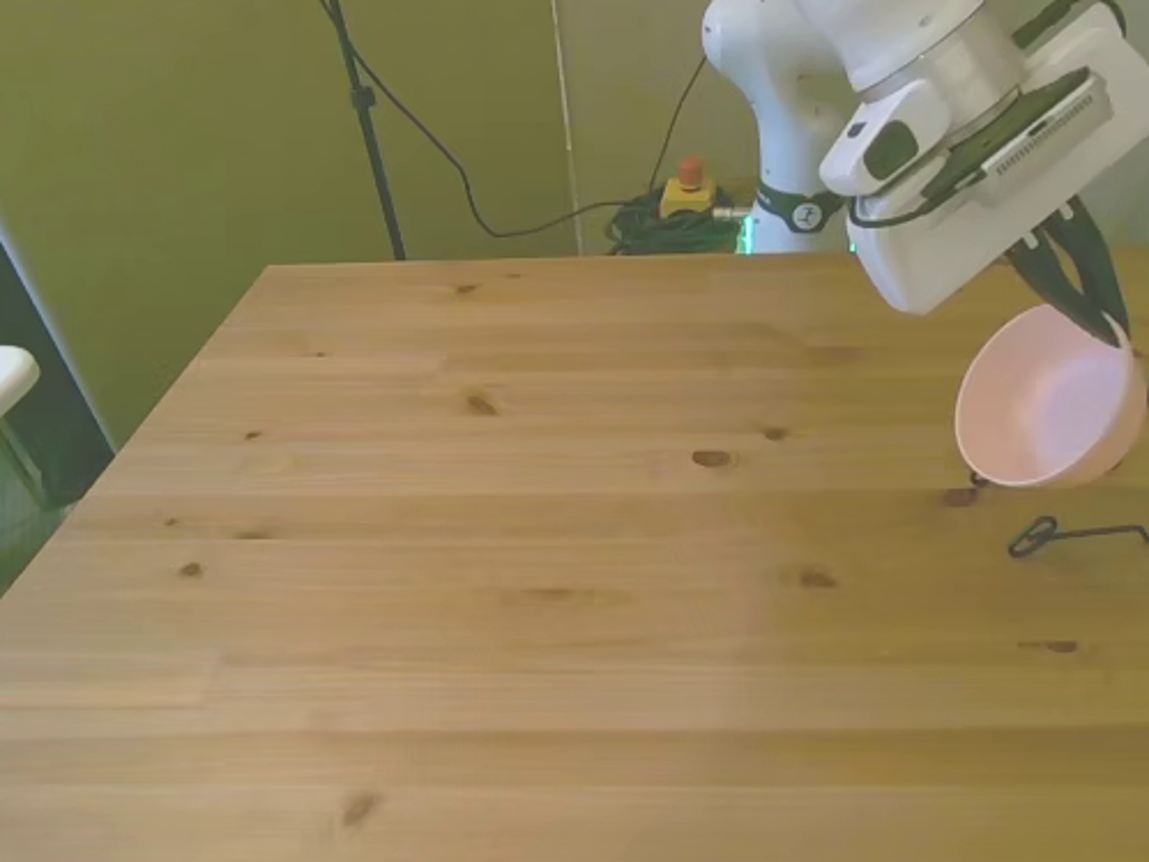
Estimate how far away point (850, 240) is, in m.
0.546
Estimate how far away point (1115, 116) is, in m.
0.525
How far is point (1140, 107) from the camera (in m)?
0.525
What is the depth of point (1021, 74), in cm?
49.6
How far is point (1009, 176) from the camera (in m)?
0.523
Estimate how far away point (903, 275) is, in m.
0.524
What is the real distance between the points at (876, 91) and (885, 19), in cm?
3.9
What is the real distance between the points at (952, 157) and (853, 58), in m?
0.080
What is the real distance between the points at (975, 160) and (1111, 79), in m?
0.090
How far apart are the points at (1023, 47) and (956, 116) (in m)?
0.077
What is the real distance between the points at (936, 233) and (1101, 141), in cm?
11.0
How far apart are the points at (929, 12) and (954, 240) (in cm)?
12.8
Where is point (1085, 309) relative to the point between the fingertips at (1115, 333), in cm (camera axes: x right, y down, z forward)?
-2.6, -1.4, -1.6
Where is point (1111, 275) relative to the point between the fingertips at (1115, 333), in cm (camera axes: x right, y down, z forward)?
-1.2, -3.5, -1.8
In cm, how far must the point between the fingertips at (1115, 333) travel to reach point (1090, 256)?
5.7
